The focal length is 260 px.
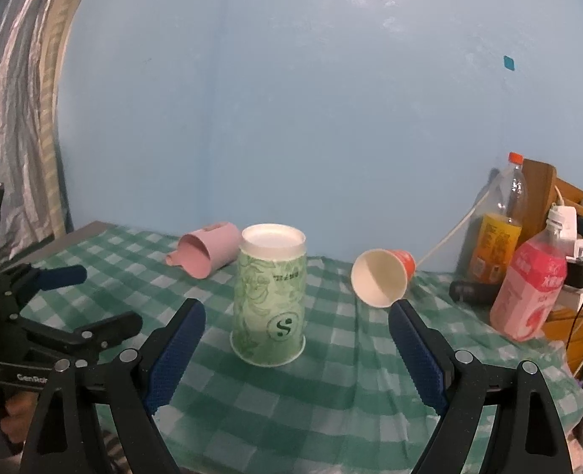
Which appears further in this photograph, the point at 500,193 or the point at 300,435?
the point at 500,193

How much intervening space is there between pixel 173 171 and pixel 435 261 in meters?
0.57

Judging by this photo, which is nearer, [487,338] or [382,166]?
[487,338]

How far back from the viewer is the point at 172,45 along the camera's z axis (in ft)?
1.28

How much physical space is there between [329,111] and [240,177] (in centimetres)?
20.3

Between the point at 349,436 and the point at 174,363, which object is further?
the point at 349,436

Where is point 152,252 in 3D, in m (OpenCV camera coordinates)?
(-0.267, 0.030, 0.449)

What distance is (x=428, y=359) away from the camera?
7.0cm

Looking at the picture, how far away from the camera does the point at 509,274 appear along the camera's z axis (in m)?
0.28

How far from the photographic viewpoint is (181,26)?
374mm

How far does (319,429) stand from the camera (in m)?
0.18

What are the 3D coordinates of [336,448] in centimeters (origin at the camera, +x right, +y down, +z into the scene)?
(3.6, 17.7, 16.2)

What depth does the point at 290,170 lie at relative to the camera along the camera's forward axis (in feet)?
1.50

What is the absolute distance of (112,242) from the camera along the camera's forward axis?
0.46 m

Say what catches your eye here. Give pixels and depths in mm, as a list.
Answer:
- small orange paper cup (381, 271): 392 mm

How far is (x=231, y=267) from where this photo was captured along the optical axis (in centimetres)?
43.5

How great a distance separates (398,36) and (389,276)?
42.5 cm

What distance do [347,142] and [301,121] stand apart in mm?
88
